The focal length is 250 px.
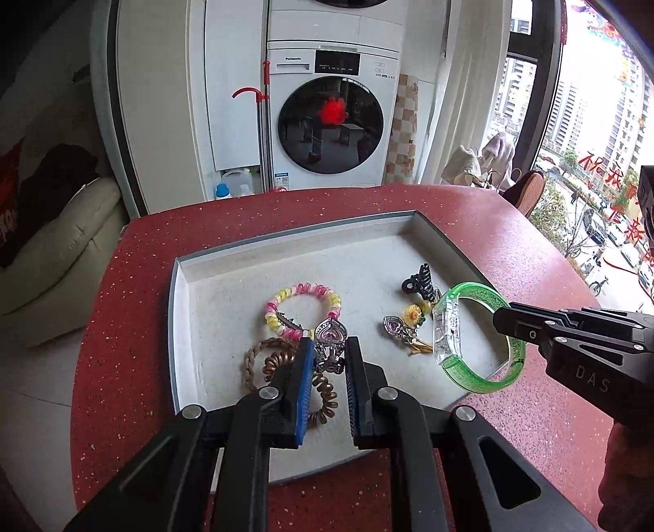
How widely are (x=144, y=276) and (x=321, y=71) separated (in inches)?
41.27

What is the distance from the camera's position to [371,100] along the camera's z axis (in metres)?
0.942

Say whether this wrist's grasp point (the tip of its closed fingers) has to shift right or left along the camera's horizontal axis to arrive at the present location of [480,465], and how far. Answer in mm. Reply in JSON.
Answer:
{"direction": "right", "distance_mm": 38}

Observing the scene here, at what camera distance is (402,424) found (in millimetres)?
61

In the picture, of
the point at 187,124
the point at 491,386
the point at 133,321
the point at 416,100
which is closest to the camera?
the point at 491,386

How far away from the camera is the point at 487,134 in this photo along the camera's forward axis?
820 millimetres

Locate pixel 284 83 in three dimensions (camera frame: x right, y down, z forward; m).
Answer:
(-0.187, -0.818, 0.805)

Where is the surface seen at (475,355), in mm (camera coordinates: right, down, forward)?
(138, 71, 203)

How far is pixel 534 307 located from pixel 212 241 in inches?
13.54

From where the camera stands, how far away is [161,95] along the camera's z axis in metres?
0.501

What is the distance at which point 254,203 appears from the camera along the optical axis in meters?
0.363

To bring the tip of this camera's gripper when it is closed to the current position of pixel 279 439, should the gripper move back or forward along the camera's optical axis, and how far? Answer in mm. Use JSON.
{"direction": "back", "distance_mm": 69}

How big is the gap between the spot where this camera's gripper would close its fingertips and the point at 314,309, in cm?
10.1

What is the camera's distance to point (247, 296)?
238mm

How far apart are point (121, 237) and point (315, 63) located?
99.4 centimetres

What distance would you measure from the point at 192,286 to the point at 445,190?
46.1cm

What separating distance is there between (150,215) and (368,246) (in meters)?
0.359

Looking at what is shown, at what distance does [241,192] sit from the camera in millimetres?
1076

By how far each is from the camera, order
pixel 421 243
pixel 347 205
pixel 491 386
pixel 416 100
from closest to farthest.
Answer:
pixel 491 386
pixel 421 243
pixel 347 205
pixel 416 100

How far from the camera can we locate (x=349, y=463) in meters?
0.144

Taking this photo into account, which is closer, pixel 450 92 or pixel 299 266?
pixel 299 266

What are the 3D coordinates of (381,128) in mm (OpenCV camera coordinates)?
(258, -744, 1066)

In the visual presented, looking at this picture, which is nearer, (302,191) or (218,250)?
(218,250)

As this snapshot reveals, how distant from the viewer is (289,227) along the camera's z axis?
32.4cm

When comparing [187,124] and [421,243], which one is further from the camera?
[187,124]

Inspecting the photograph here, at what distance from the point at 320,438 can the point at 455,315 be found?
124 millimetres

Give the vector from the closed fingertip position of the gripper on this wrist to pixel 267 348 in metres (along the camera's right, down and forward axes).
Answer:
(-0.051, 0.022, 0.069)
